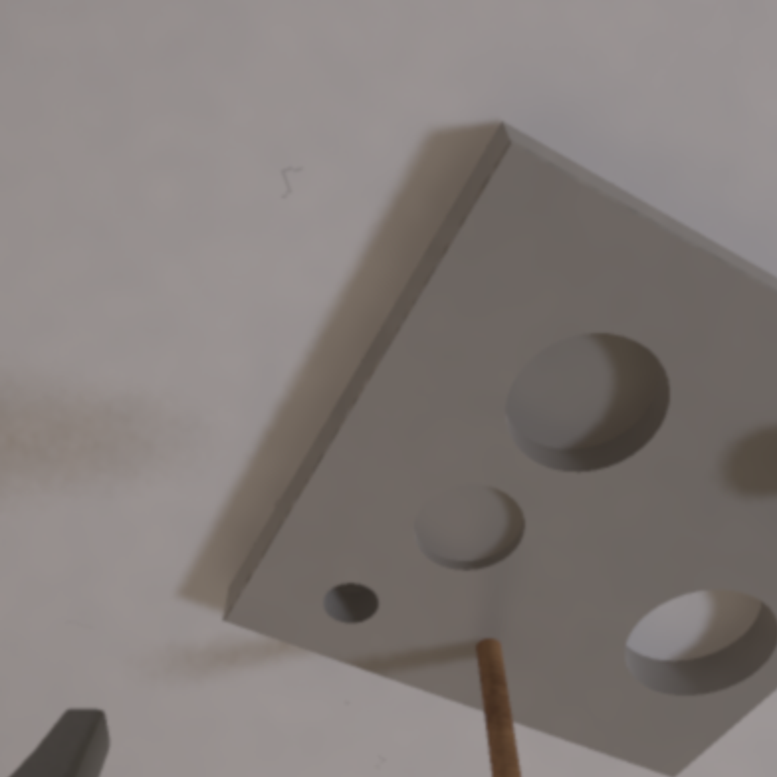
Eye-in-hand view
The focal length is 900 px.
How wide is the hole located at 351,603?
0.5 inches
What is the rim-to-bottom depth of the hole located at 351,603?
0.4 inches
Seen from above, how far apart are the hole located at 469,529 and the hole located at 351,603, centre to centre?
1.3 inches
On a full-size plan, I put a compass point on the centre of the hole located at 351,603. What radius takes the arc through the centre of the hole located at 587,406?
2.8 inches
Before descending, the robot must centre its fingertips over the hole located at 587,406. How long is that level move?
1.2 inches
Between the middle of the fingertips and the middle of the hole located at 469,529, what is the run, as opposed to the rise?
1.4 inches
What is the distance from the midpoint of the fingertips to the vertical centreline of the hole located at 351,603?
2.3 inches
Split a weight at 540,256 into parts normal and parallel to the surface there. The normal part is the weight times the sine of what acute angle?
90°
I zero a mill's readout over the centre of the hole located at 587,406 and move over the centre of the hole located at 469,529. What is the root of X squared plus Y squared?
1.5 inches
